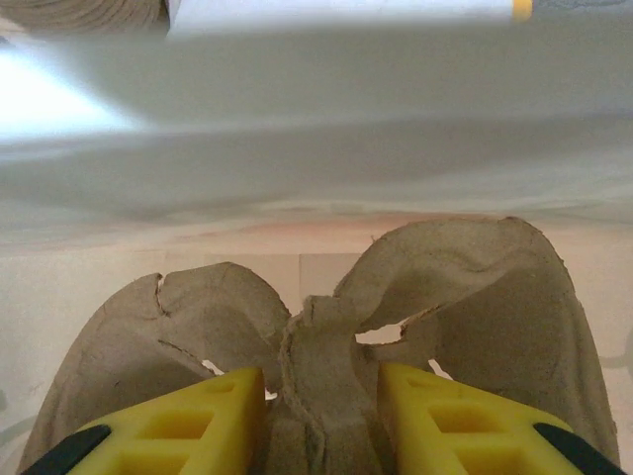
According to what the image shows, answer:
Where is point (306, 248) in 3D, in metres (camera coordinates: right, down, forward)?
(-0.009, 0.008, 0.284)

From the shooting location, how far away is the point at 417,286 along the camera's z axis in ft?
0.344

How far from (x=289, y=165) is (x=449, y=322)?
0.633 ft

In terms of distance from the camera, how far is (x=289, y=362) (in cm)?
8.1

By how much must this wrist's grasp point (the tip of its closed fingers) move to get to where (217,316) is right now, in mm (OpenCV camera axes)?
(-28, -15, 9)

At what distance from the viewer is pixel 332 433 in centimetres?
7.3

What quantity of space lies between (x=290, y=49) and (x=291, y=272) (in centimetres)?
14.9

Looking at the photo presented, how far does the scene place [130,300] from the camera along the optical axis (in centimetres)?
10.8

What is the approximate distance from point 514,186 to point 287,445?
0.256m

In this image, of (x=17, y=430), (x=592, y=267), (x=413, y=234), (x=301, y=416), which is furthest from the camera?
(x=17, y=430)

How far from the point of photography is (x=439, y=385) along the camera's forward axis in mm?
77

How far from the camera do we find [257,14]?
0.787 feet

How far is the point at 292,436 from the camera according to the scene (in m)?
0.075

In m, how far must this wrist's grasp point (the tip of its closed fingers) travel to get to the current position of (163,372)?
0.049

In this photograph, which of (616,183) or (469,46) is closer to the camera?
(469,46)

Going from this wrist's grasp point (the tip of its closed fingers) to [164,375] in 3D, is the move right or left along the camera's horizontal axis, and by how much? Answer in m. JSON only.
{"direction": "left", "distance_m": 0.045}

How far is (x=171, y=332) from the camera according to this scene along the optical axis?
0.107m

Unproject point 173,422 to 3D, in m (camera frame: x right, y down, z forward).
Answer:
(-0.027, 0.034, 0.071)

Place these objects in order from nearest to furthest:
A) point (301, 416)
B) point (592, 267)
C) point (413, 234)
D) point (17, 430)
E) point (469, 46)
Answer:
point (301, 416) < point (413, 234) < point (469, 46) < point (592, 267) < point (17, 430)

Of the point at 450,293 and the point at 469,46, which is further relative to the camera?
the point at 469,46

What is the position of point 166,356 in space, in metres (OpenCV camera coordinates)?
(-0.043, 0.034, 0.109)

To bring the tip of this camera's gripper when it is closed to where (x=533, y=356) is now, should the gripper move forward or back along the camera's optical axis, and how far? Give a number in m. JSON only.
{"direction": "forward", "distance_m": 0.019}

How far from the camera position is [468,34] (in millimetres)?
227

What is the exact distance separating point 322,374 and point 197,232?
0.231 metres

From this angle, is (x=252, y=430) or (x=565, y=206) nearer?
(x=252, y=430)

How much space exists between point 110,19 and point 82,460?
9.42 inches
